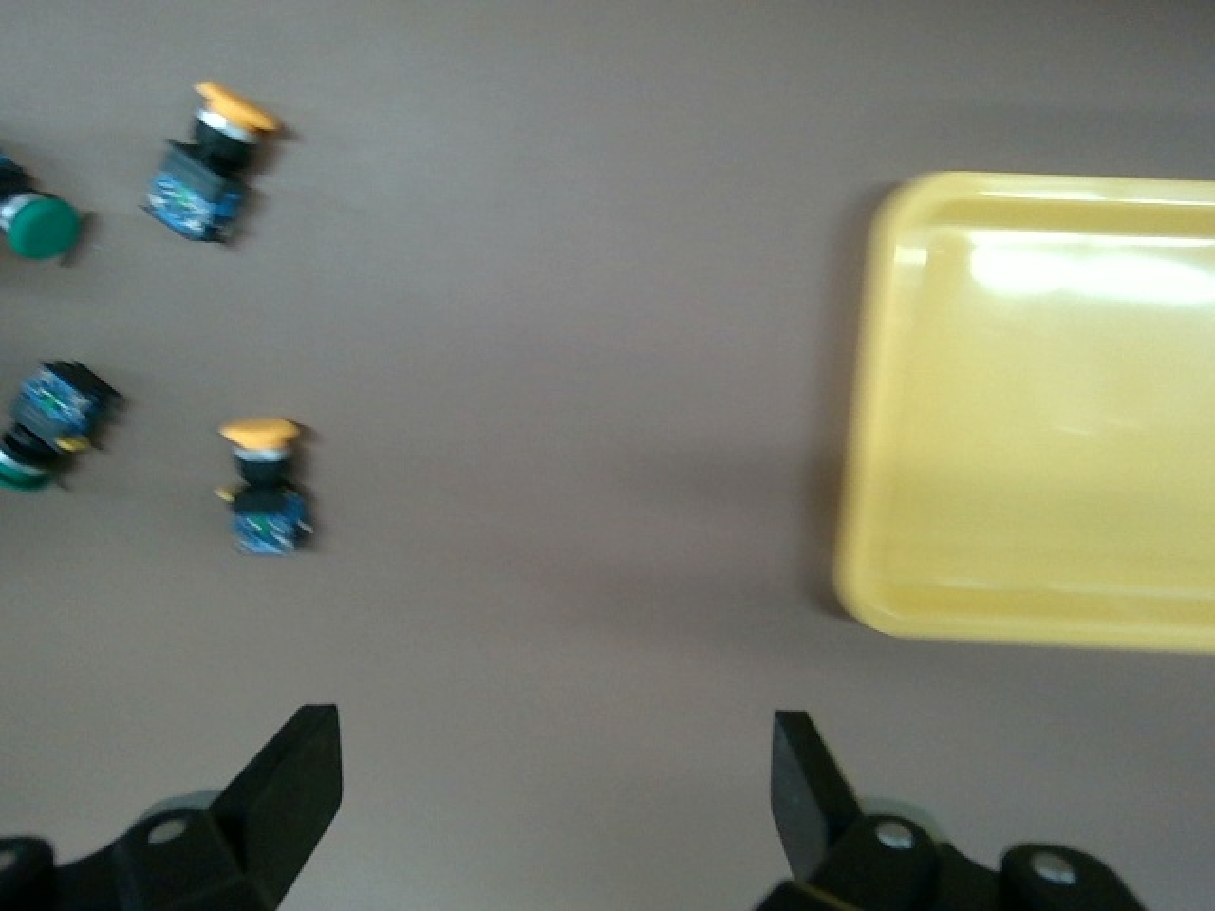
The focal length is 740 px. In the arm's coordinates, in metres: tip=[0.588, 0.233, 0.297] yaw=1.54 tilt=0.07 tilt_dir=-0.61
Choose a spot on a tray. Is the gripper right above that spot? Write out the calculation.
Tray: pixel (1045, 409)
Where the gripper would land: (609, 471)
Error right in the picture: about 0.262 m
Error up in the picture: about 0.038 m
Picture right, in the arm's axes = (cos(yaw), sin(yaw)) = (cos(1.54), sin(1.54)) = (0.031, 1.000)
Picture up, in the arm's axes = (-sin(yaw), cos(yaw)) = (-1.000, 0.031)
Move = error right * picture right + error up * picture up = 0.262 * (0.031, 1.000) + 0.038 * (-1.000, 0.031) = (-0.030, 0.263) m
Goal = tip + move = (0.588, 0.233) + (-0.030, 0.263) = (0.558, 0.496) m
Distance to move = sqrt((-0.030)^2 + 0.263^2) = 0.265 m
Lined up (within 0.02 m)? 0.265 >= 0.02, so no
